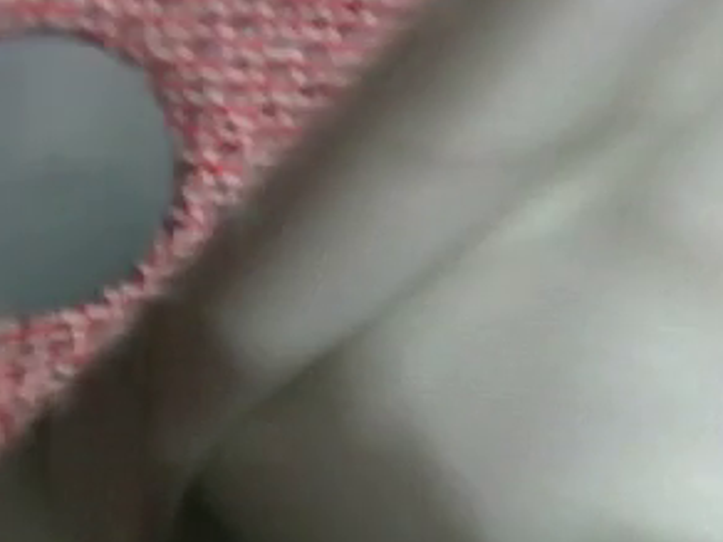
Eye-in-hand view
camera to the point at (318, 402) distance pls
8.3 cm
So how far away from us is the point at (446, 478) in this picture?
8.1 cm
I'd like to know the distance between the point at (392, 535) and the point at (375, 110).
3.6 cm
